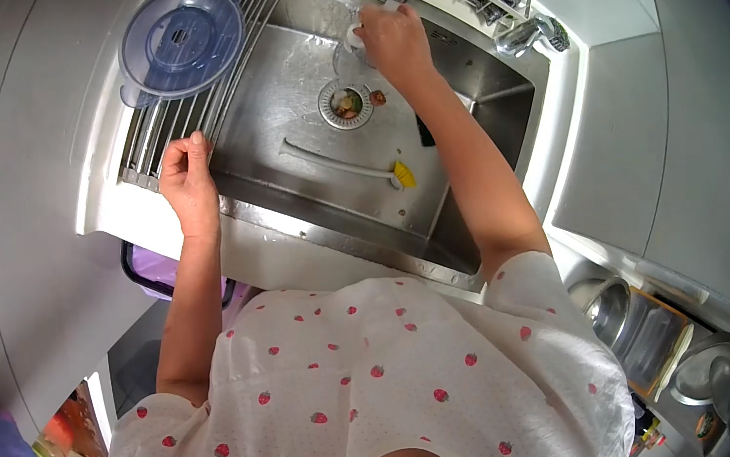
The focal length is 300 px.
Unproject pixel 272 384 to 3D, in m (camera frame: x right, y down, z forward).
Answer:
(-0.066, 0.114, 0.191)

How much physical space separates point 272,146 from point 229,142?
0.305 ft

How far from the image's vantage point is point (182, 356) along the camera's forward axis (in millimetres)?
256

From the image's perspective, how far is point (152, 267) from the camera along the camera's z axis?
0.51 metres

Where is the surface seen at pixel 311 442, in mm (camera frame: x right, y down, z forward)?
(-30, 131, 148)

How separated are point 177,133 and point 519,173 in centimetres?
51.9

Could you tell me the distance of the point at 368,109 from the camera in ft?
1.93

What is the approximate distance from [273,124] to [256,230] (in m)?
0.27

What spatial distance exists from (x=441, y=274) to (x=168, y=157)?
40.7 cm

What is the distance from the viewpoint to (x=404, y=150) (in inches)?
24.43

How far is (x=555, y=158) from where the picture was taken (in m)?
0.42

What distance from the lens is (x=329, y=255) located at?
418 mm

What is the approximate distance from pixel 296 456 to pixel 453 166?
0.938ft

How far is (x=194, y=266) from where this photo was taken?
10.94 inches

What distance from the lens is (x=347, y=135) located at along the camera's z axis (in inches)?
23.52

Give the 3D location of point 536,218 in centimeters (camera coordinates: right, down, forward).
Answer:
(17.6, -1.1, 27.2)

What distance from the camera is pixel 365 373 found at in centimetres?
18.9
